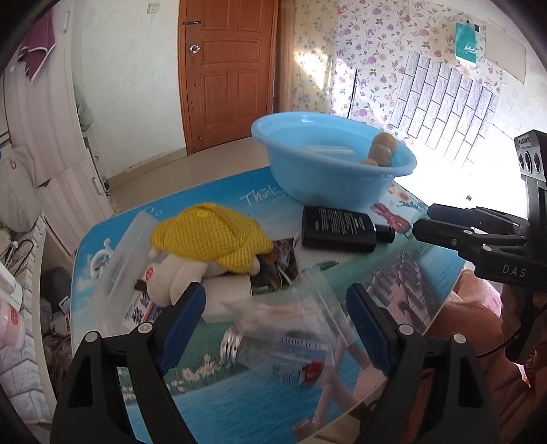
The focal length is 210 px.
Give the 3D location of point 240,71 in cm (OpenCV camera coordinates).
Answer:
(-28.4, -128.8, 136.0)

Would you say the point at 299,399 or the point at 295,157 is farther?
the point at 295,157

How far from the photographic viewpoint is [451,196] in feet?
3.341

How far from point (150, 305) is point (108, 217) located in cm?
102.9

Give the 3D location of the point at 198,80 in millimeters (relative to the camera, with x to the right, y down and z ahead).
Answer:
(-566, -1102, 1208)

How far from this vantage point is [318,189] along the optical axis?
0.823 ft

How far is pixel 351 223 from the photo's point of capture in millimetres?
239

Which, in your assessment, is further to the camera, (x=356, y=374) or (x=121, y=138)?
(x=121, y=138)

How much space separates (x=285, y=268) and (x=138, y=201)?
130.6 cm

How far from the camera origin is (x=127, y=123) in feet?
3.448

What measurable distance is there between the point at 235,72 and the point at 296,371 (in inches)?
73.24

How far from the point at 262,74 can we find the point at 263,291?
1.937 metres

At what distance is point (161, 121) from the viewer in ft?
4.033

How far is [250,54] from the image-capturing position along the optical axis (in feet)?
4.227

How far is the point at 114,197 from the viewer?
3.777ft

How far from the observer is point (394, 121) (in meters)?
1.121

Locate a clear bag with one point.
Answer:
(291, 342)

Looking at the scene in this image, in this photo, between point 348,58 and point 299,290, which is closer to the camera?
point 299,290
